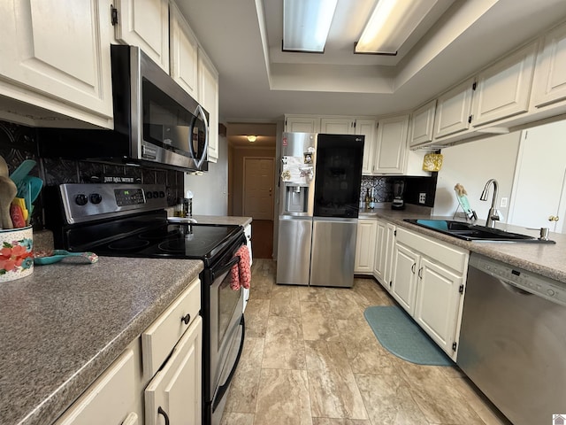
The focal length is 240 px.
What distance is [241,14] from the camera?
129cm

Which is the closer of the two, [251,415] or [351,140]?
[251,415]

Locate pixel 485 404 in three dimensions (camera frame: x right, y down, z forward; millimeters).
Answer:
(1139, 1075, 1322)

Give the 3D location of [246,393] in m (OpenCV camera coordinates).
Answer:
(-0.21, 1.02, 1.33)

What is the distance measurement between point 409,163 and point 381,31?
1.55 metres

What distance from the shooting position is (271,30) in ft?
5.97

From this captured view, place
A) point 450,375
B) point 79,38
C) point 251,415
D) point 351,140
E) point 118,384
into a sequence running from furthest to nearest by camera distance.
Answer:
point 351,140
point 450,375
point 251,415
point 79,38
point 118,384

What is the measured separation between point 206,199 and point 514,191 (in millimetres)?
3112

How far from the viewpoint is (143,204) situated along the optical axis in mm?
1378

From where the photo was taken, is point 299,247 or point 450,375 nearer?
point 450,375

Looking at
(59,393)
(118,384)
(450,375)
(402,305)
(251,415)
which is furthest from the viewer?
(402,305)

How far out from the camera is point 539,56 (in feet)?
4.46

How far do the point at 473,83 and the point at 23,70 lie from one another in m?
2.54

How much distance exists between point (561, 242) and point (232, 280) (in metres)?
2.05

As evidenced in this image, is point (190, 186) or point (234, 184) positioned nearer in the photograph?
point (190, 186)

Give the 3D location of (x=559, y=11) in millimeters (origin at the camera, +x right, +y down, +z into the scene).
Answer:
(1400, -1019, 1193)

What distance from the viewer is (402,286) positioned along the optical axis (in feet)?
7.20

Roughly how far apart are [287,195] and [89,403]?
2386mm

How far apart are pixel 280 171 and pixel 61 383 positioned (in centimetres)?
270

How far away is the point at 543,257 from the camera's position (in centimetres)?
116

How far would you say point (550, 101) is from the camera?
129 centimetres

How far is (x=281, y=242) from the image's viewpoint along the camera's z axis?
2.73 meters

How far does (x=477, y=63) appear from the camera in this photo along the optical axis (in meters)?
1.70
